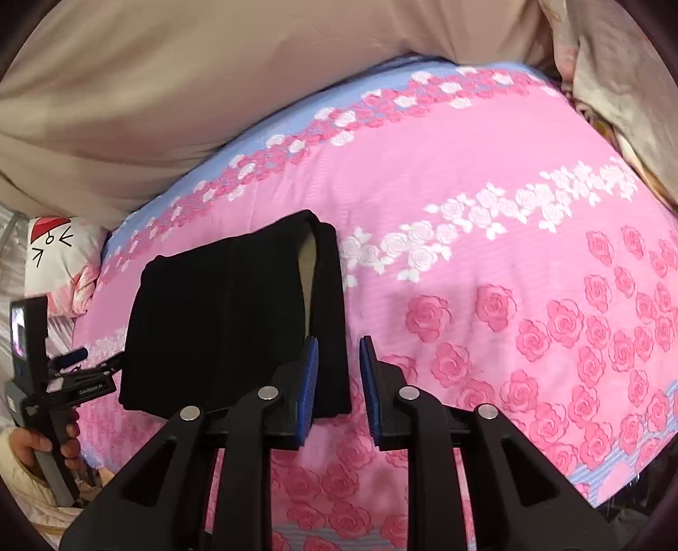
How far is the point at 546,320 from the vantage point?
0.462 ft

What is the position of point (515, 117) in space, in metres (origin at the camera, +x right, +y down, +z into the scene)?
(0.240, -0.215, 0.239)

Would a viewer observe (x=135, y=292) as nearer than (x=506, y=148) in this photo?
No

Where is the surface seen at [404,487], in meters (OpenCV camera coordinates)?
(0.047, 0.146, 0.133)

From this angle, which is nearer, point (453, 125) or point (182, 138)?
point (453, 125)

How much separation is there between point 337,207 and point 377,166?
0.07m

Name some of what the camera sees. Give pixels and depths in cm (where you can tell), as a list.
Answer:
- folded black pants (220, 322)
- pink rose-print bedspread (487, 237): 18.9 cm

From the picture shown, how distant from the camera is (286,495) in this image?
15.9 centimetres

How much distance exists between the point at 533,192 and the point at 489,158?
65 mm

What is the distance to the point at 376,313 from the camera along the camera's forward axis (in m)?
0.20

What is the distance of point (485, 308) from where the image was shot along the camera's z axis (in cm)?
16.6

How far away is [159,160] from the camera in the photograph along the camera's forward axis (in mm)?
457

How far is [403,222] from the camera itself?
231mm

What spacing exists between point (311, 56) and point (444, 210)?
0.33 meters

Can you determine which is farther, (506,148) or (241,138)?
(241,138)

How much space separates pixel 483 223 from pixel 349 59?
0.36m

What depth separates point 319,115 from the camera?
1.348ft

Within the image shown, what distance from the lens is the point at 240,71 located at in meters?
0.30
